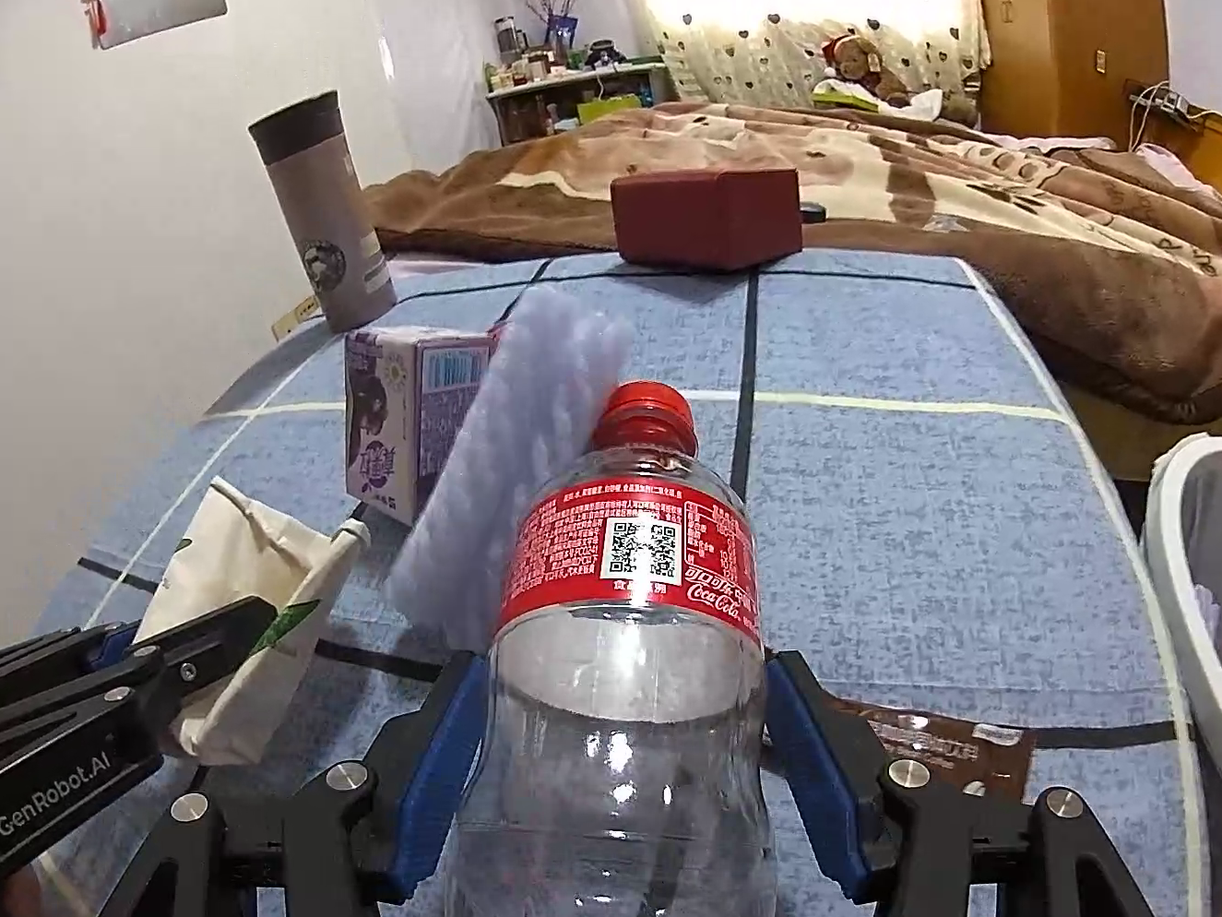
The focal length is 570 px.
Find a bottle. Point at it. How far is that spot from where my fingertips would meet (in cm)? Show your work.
Where the fingertips would meet: at (623, 681), depth ~ 12.9 cm
Bottle: at (614, 858), depth ~ 7.6 cm
Forward = object depth - fingertip depth = 7.6 - 12.9 = -5.3 cm
Right of the fingertips ~ -0.2 cm
Down from the fingertips ~ 1.4 cm
Total distance = sqrt(forward**2 + right**2 + down**2) = sqrt((-5.3)**2 + (-0.2)**2 + 1.4**2) = 5.5 cm
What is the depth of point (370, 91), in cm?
124.9
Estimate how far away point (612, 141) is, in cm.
84.0
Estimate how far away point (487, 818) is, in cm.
8.7
